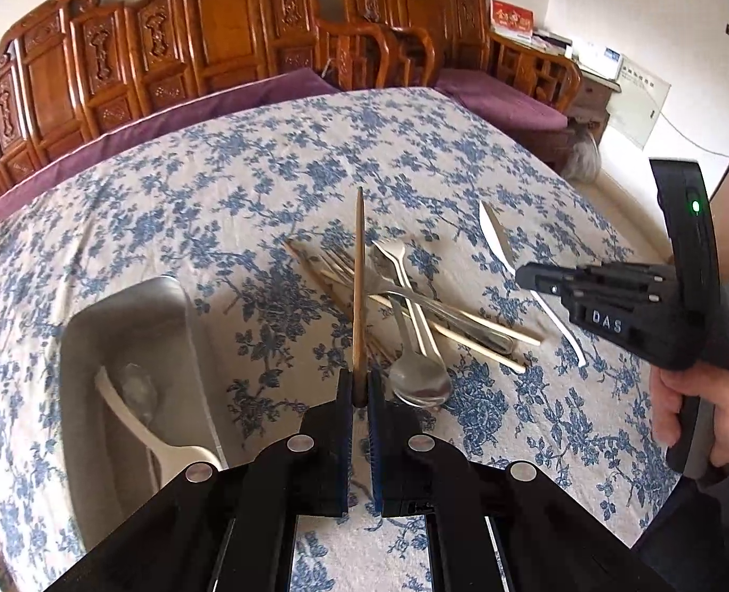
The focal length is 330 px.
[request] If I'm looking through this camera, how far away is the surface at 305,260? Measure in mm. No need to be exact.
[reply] 299 mm.
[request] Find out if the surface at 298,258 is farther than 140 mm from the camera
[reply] Yes.
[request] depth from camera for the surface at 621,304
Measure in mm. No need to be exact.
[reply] 141 mm.
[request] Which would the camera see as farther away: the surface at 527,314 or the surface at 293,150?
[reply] The surface at 293,150.
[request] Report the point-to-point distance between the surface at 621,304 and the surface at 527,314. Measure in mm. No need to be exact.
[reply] 135 mm.
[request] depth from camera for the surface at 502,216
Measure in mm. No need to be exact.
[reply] 356 mm.
